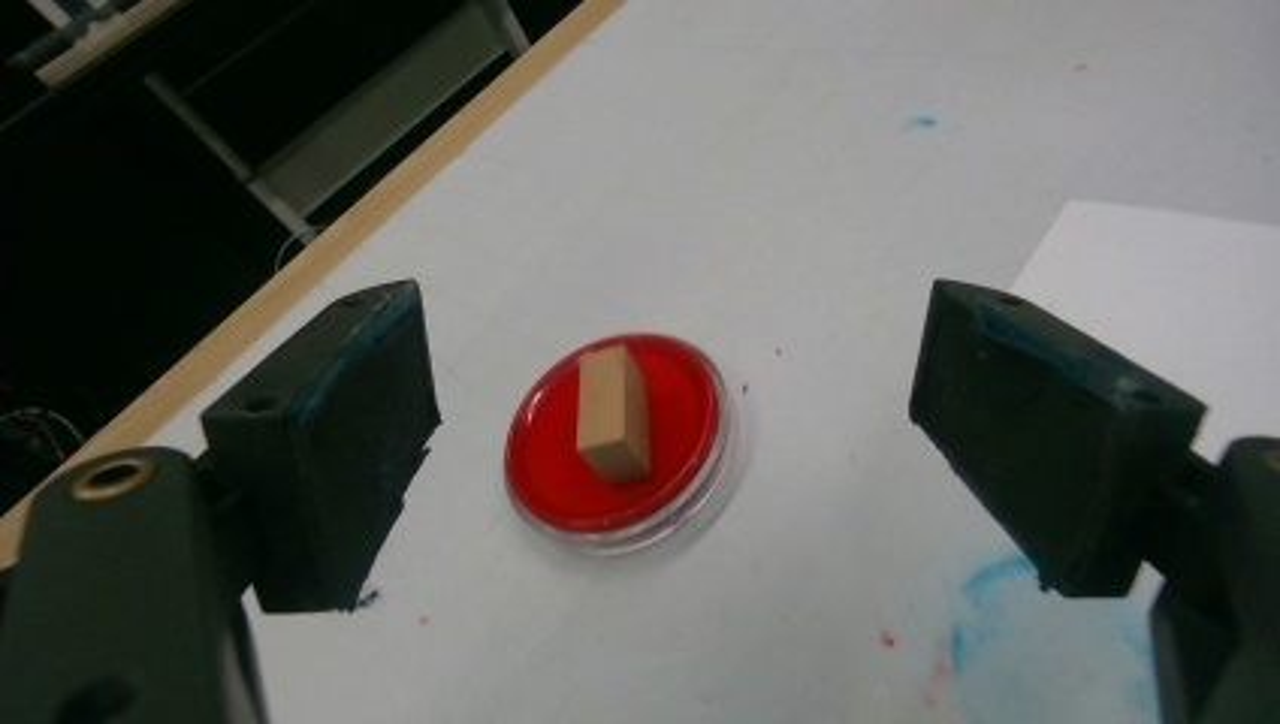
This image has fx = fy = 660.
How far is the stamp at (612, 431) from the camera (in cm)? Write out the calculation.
Physical size ≈ 4.1 cm
Endpoints: (612, 345), (612, 481)
Size in the image = 481 − 345 = 136 px
Depth = focal length × physical size / size in the image = 660 × 4.1 / 136 = 19.9 cm
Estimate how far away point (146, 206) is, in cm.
134.8
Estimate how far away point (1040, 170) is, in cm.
23.1
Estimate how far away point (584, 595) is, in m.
0.198
